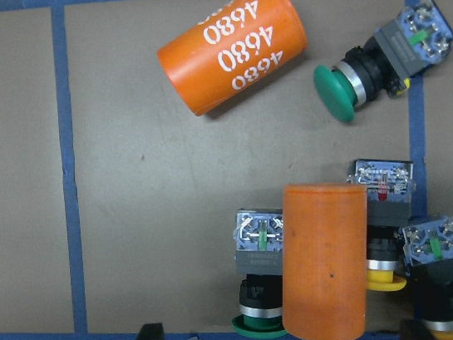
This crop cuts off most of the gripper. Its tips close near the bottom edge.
How far am I from the printed orange cylinder seen at (252, 36), measured at the fingertips?
The printed orange cylinder seen at (252, 36) is located 0.153 m from the end effector's fingertips.
